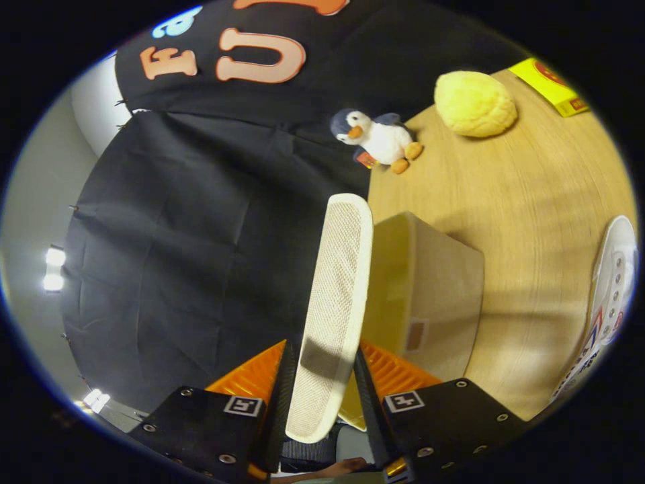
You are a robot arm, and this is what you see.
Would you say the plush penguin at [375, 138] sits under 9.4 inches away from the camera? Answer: No.
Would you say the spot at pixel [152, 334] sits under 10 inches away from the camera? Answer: No.
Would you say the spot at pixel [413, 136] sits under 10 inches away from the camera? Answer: No.
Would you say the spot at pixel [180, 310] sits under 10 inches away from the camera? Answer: No.
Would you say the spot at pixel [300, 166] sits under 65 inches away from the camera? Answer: Yes.
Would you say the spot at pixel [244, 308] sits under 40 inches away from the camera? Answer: Yes.
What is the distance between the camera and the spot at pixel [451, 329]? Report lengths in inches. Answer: 8.6 inches from the camera.
